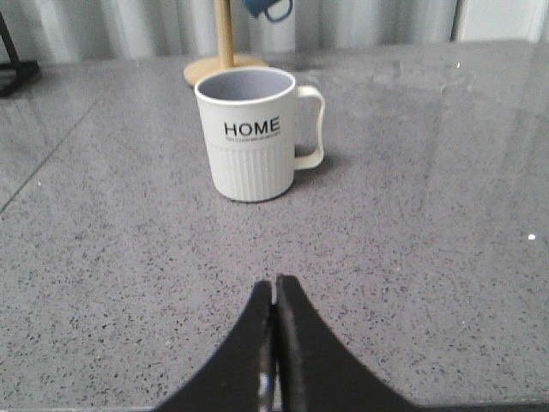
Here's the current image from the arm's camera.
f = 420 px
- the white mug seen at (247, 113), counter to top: 9.5cm
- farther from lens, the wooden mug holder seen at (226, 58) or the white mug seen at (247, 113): the wooden mug holder
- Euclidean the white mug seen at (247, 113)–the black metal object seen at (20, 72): 50.6cm
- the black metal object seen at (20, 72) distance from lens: 64.6cm
